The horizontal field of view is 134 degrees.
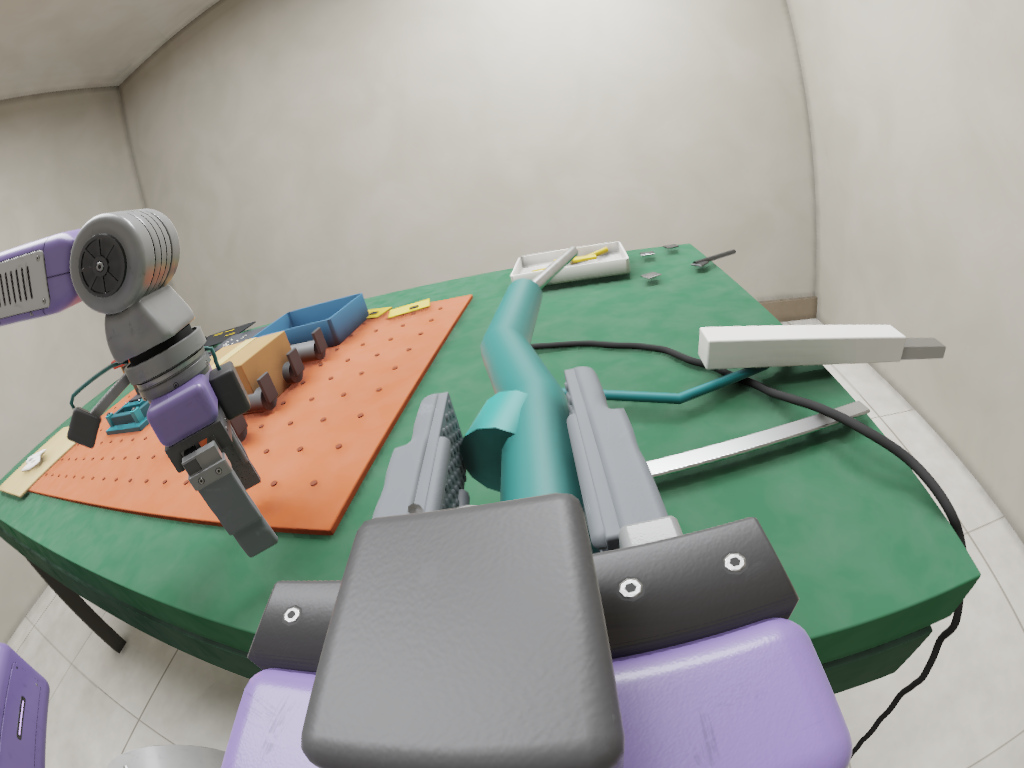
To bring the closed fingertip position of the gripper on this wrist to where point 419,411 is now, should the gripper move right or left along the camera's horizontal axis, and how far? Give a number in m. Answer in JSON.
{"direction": "left", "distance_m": 0.031}

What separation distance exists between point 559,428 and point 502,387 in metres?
0.045

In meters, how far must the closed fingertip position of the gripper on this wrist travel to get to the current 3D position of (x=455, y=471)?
0.031

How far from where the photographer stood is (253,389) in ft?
1.812

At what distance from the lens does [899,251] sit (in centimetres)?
113.9

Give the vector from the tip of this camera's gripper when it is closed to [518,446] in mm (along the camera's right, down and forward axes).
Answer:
(1, 8, -28)

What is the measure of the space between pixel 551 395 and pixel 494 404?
2.0cm

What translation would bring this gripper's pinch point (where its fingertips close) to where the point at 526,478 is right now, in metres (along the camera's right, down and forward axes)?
(0.003, 0.015, -0.043)

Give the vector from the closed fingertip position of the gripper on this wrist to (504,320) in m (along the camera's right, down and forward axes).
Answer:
(-0.005, -0.045, 0.078)

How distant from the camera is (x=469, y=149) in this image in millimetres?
1844

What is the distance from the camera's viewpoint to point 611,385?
0.451 m

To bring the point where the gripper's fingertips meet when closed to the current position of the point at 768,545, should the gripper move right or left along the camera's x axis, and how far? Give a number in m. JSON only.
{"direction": "right", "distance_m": 0.042}

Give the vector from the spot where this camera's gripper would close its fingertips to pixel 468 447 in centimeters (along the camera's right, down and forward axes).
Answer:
(-1.5, 1.1, -1.1)

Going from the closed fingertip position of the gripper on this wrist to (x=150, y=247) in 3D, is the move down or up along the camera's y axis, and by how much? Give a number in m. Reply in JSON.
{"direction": "up", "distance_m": 0.099}

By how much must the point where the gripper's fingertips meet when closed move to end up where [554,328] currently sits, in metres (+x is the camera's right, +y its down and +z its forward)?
(0.060, -0.090, 0.462)

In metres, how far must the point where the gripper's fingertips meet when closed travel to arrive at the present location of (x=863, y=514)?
0.263

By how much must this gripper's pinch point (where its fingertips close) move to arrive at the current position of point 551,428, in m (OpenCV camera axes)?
(0.012, 0.003, -0.023)

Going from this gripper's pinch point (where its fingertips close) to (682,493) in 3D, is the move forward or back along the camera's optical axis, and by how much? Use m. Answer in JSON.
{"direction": "forward", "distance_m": 0.139}

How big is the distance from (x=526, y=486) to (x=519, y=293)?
0.182 m

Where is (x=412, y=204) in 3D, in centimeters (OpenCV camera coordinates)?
(-49.1, -88.6, 200.5)
